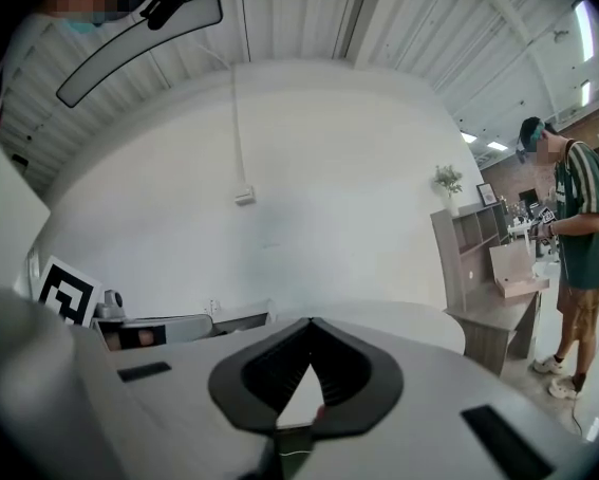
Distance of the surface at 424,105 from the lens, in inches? Approximately 35.0 in.
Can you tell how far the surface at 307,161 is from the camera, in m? Approximately 0.760 m.
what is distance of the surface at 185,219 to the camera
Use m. Approximately 0.700 m.
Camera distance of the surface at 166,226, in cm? Approximately 69.0 cm.
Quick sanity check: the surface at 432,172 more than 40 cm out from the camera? Yep.
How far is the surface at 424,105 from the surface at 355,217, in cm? Approximately 133.0 cm.
